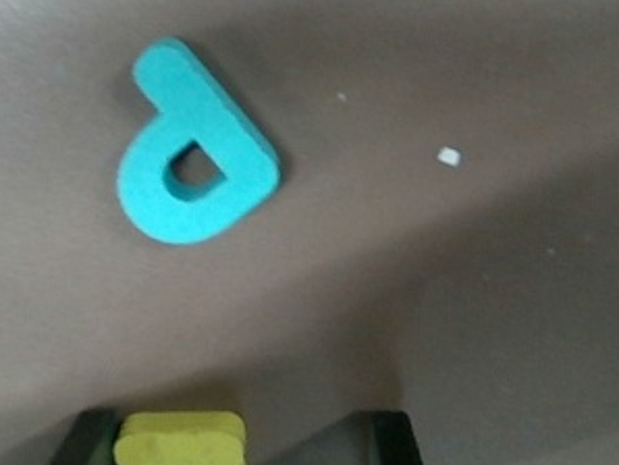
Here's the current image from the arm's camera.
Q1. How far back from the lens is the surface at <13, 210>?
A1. 5.6 in

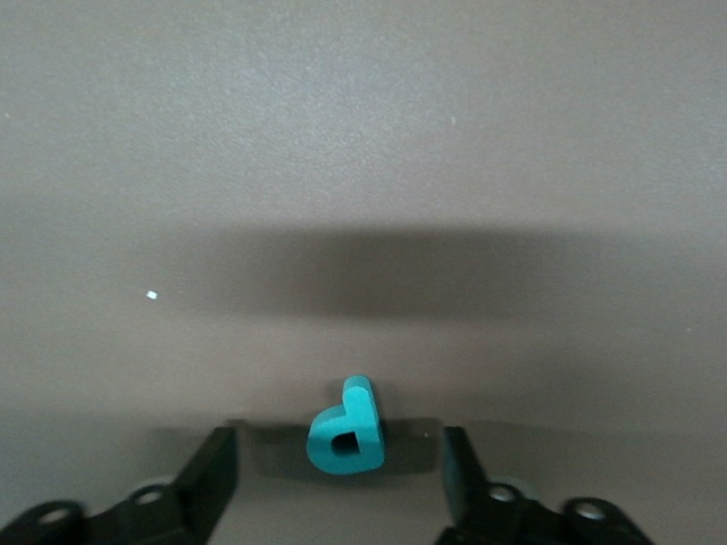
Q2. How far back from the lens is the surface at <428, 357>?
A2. 5.9 in

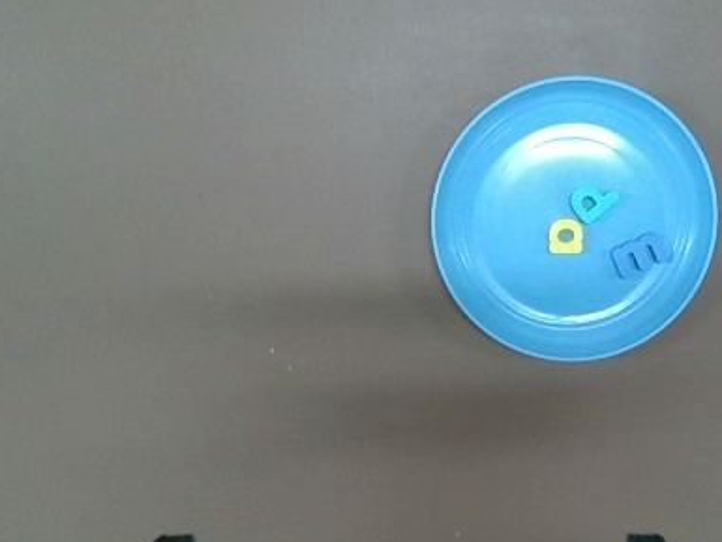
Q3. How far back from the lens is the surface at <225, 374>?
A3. 22.3 in

